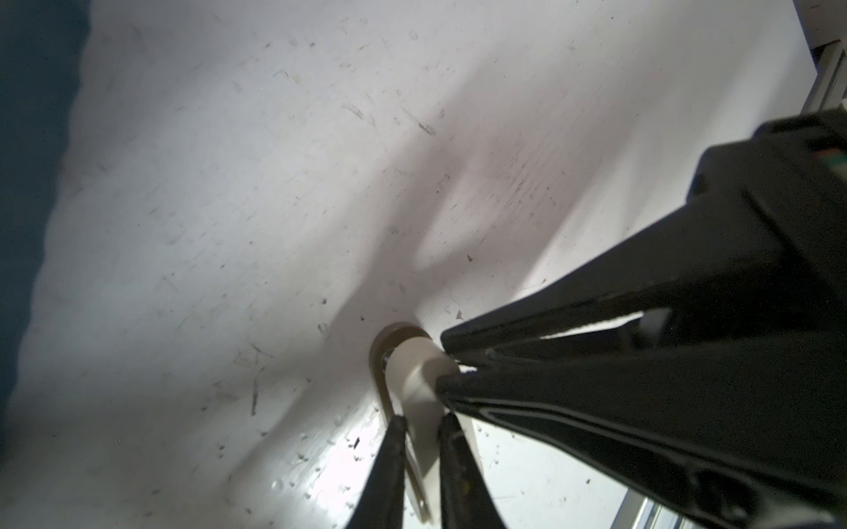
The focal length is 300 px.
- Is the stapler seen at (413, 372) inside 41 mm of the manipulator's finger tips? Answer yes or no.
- Yes
